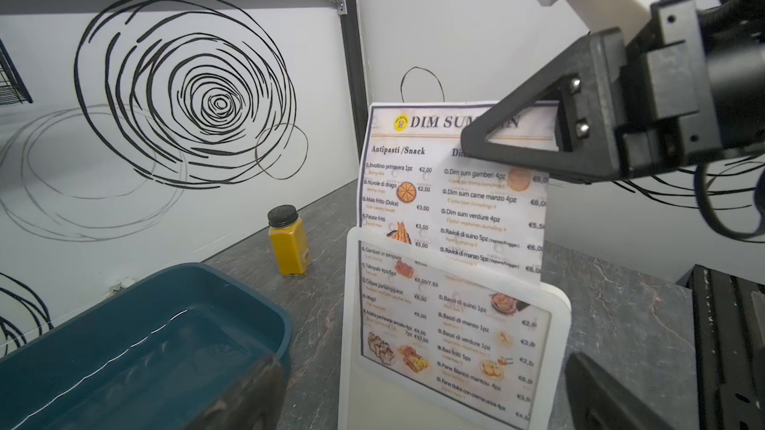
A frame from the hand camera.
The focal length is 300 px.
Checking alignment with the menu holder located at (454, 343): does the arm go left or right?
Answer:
Right.
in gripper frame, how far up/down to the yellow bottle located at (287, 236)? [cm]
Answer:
18.8 centimetres down.
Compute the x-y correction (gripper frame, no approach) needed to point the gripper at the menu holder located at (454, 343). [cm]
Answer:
2.2 centimetres right, 9.8 centimetres down.
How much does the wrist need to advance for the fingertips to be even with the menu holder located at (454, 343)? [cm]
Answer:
Approximately 8.0 centimetres.
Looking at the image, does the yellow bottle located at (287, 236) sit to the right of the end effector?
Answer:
No.
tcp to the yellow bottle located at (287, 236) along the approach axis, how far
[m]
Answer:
Approximately 0.327 metres.
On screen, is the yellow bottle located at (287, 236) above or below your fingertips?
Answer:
Above.
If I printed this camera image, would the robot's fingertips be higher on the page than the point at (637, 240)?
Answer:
No.
